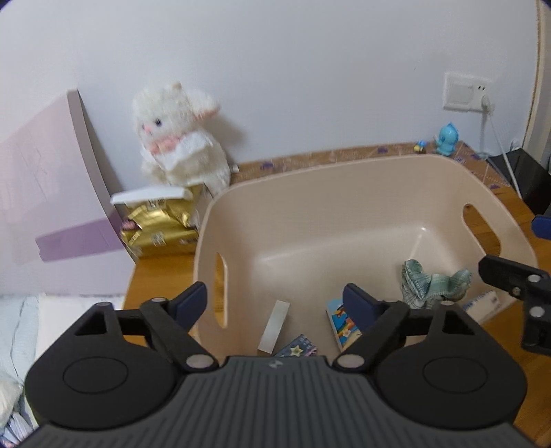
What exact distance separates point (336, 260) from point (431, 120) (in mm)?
439

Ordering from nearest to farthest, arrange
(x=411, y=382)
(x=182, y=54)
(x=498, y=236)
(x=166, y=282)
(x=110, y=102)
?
(x=411, y=382) < (x=498, y=236) < (x=166, y=282) < (x=182, y=54) < (x=110, y=102)

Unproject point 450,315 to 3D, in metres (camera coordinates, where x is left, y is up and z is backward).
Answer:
(-0.067, -0.035, -0.078)

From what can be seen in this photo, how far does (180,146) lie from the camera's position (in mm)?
378

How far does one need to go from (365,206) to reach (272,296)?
6.36 inches

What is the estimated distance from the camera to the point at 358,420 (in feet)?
0.128

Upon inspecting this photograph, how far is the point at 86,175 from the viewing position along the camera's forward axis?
0.434m

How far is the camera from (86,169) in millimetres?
427

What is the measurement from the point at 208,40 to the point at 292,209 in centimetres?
35.2

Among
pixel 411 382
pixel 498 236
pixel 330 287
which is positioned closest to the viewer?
pixel 411 382

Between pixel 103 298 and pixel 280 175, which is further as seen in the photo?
pixel 103 298

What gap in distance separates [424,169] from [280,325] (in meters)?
0.255

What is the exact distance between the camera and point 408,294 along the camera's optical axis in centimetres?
24.6

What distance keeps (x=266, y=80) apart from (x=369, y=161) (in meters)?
0.285

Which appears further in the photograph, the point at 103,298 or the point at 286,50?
the point at 103,298

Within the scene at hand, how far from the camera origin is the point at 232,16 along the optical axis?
1.116 feet

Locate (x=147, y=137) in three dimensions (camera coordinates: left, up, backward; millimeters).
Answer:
(214, 147, -375)

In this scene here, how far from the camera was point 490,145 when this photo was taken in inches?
20.53

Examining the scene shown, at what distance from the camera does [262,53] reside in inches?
15.61

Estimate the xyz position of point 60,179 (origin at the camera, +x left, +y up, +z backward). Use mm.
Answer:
(498, 106, -432)

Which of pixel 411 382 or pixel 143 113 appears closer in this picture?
pixel 411 382

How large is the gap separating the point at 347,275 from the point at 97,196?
0.518 m

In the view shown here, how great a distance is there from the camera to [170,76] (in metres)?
0.406
